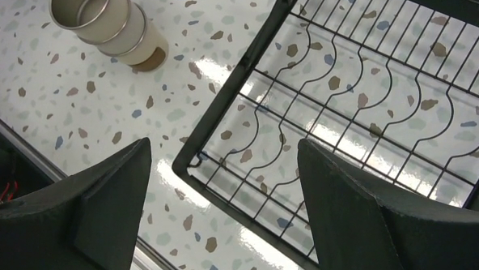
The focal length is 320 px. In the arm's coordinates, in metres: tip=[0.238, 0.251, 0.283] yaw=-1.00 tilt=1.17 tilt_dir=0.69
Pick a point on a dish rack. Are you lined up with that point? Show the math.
Dish rack: at (359, 64)
Where the gripper would land if lowered vertically: (280, 180)
Gap right in the image ~ 0.107 m
Gap up in the image ~ 0.143 m
Image right, in the arm's axes = (cos(yaw), sin(yaw)) = (cos(-1.00), sin(-1.00)) = (0.540, -0.841)
Image up, in the arm's axes = (-sin(yaw), cos(yaw)) = (0.841, 0.540)
Move = gap right * image right + gap up * image up = 0.107 * (0.540, -0.841) + 0.143 * (0.841, 0.540) = (0.178, -0.013) m
Target = tip + move = (0.238, 0.251) + (0.178, -0.013) = (0.416, 0.238) m
Distance to move = sqrt(0.178**2 + (-0.013)**2) = 0.178 m
Lined up (within 0.02 m)? 0.178 >= 0.02, so no
